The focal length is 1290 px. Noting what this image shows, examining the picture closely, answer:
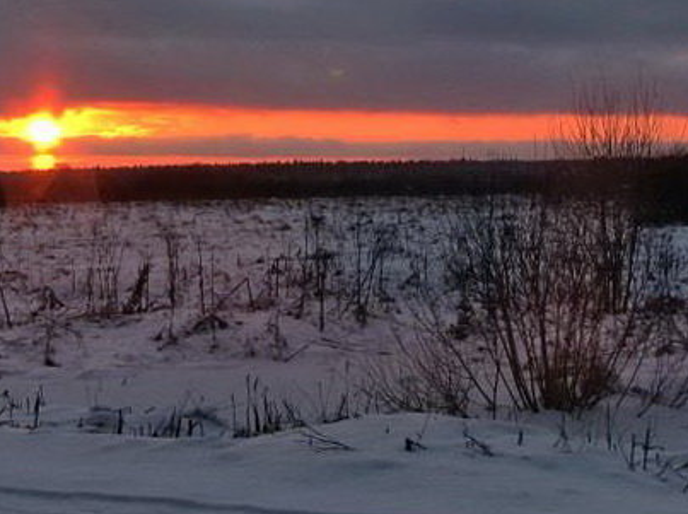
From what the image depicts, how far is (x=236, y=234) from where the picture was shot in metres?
31.4

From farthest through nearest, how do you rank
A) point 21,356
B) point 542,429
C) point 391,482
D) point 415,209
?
point 415,209 > point 21,356 > point 542,429 > point 391,482

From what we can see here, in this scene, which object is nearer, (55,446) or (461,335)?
(55,446)

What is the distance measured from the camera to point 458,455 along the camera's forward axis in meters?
8.37

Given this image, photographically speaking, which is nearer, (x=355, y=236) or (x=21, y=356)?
(x=21, y=356)

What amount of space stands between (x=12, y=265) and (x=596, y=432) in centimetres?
1600

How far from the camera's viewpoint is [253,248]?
27239 mm

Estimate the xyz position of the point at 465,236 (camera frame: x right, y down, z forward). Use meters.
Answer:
(1.13, -0.20, 12.39)

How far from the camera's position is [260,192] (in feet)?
192

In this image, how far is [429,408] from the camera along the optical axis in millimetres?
10953

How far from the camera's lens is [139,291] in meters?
18.8

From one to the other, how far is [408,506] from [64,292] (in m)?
14.1

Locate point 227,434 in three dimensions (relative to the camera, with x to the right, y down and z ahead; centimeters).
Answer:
(-89, 135, 991)

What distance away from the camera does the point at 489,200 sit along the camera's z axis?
1138cm

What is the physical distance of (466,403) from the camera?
11.4 m

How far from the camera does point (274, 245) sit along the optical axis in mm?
27607

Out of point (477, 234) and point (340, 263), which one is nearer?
point (477, 234)

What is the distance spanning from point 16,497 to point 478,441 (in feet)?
10.3

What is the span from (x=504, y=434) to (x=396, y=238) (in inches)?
730

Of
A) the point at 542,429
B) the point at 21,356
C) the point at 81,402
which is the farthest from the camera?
the point at 21,356

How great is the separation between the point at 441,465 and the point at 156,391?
22.2ft

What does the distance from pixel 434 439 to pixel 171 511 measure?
8.00 ft

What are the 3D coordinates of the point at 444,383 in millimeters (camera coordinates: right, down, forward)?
(872, 1104, 11676)
